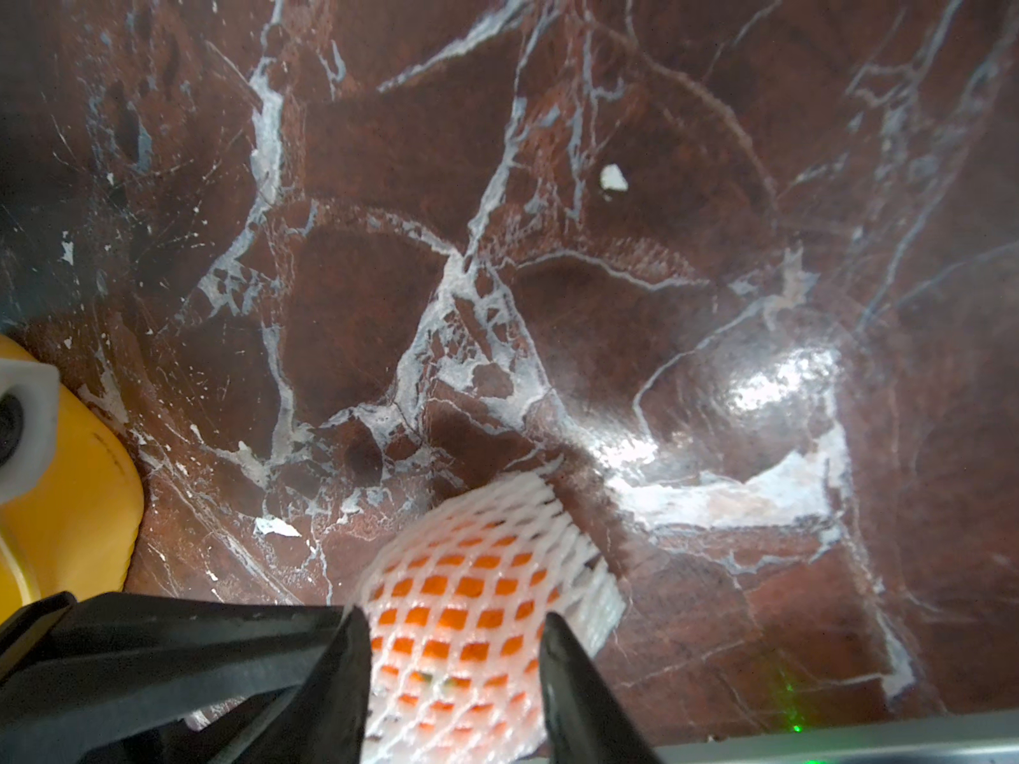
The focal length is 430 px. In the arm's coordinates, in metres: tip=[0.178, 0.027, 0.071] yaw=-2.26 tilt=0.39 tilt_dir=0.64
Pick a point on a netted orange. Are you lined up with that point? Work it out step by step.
Netted orange: at (449, 589)
Spot straight below the gripper: (518, 480)
Error right in the picture ≈ -0.011 m
Error up in the picture ≈ -0.016 m
Picture right, in the arm's axes = (cos(yaw), sin(yaw)) = (cos(-2.26), sin(-2.26)) = (-0.636, -0.772)
Picture up, in the arm's axes = (-sin(yaw), cos(yaw)) = (0.772, -0.636)
Move = error right × picture right + error up × picture up = -0.011 × (-0.636, -0.772) + (-0.016) × (0.772, -0.636) = (-0.005, 0.019) m
Goal = tip + move = (0.178, 0.027) + (-0.005, 0.019) = (0.173, 0.046) m
Distance to move = √((-0.005)² + 0.019²) = 0.01965 m
Lined up (within 0.02 m)? 0.01965 < 0.02, so yes
